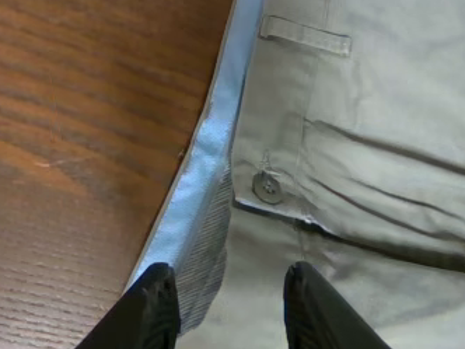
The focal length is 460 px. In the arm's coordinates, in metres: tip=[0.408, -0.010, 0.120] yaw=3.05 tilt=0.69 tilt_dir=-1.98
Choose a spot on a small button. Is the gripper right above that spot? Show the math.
Small button: at (266, 187)
Where the gripper would land: (163, 246)
Offset right in the picture ≈ 0.052 m
Offset up in the picture ≈ 0.029 m
Picture right, in the arm's axes = (cos(yaw), sin(yaw)) = (cos(3.05), sin(3.05)) = (-0.996, 0.091)
Picture up, in the arm's axes = (-sin(yaw), cos(yaw)) = (-0.091, -0.996)
Move = offset right × picture right + offset up × picture up = 0.052 × (-0.996, 0.091) + 0.029 × (-0.091, -0.996) = (-0.054, -0.024) m
New position = tip + move = (0.408, -0.010) + (-0.054, -0.024) = (0.354, -0.034) m
Length of the move = √((-0.054)² + (-0.024)²) = 0.059 m
Lined up (within 0.02 m)? 0.059 ≥ 0.02, so no
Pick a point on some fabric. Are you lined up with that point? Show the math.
Fabric: at (457, 122)
Where the gripper would land: (163, 246)
Offset right in the picture ≈ 0.167 m
Offset up in the picture ≈ 0.069 m
Picture right, in the arm's axes = (cos(yaw), sin(yaw)) = (cos(3.05), sin(3.05)) = (-0.996, 0.091)
Picture up, in the arm's axes = (-sin(yaw), cos(yaw)) = (-0.091, -0.996)
Move = offset right × picture right + offset up × picture up = 0.167 × (-0.996, 0.091) + 0.069 × (-0.091, -0.996) = (-0.173, -0.054) m
New position = tip + move = (0.408, -0.010) + (-0.173, -0.054) = (0.235, -0.064) m
Length of the move = √((-0.173)² + (-0.054)²) = 0.181 m
Lined up (within 0.02 m)? 0.181 ≥ 0.02, so no
